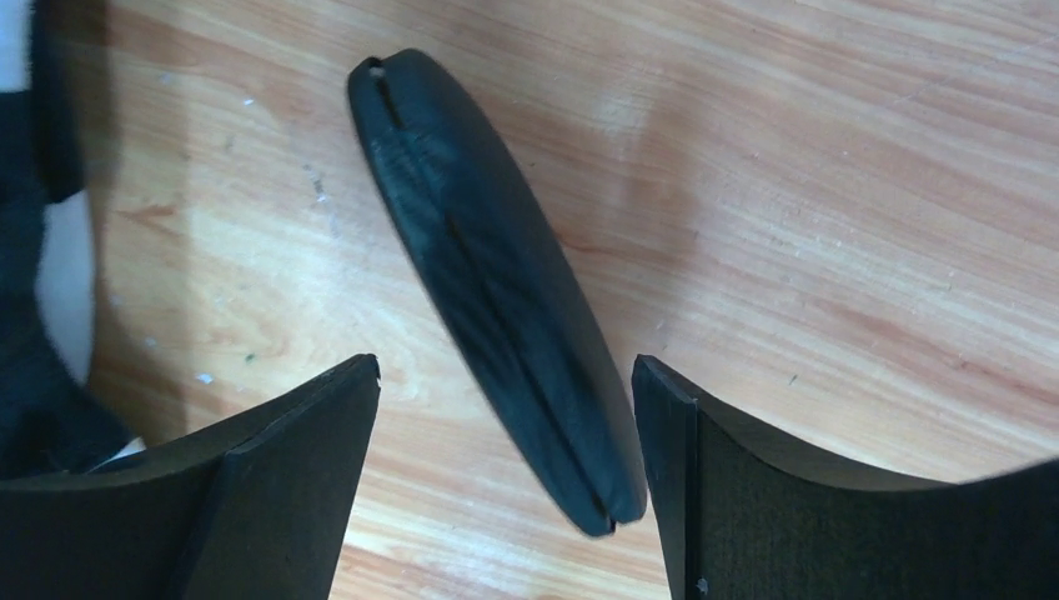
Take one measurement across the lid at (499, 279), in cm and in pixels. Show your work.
Real size ≈ 14.9 cm
Endpoints: (384, 60), (626, 521)
Size in pixels = √((626 − 384)² + (521 − 60)²) = 521 px
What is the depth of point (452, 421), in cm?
22.5
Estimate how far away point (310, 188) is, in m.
0.193
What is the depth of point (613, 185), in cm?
18.2
